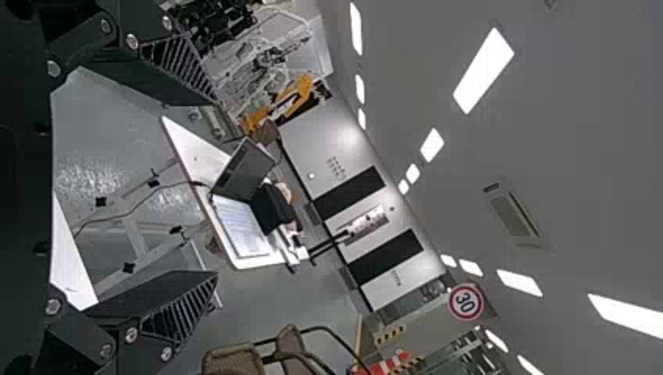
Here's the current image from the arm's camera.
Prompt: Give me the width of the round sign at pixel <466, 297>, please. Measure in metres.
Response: 0.453 metres

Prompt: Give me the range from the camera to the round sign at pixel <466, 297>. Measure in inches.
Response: 177.3 inches

